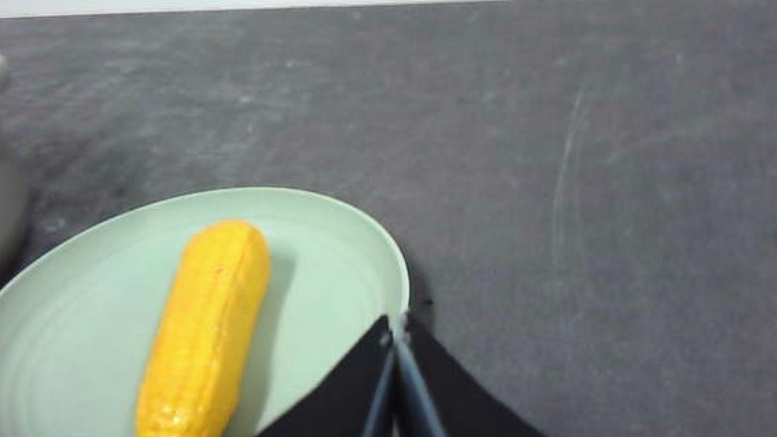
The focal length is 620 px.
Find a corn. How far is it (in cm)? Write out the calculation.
Location: (190, 387)
Opposite edges: (159, 326), (248, 348)
Size in the image = √((248 − 159)² + (348 − 326)²) = 92 px
Actual size ≈ 3.8 cm
Depth = focal length × actual size ÷ size in the image = 620 × 3.8 ÷ 92 = 25.6 cm
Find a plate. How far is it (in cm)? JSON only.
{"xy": [49, 363], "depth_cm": 29.5}
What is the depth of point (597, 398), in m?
0.259
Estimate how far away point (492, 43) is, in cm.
62.4
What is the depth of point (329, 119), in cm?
50.7
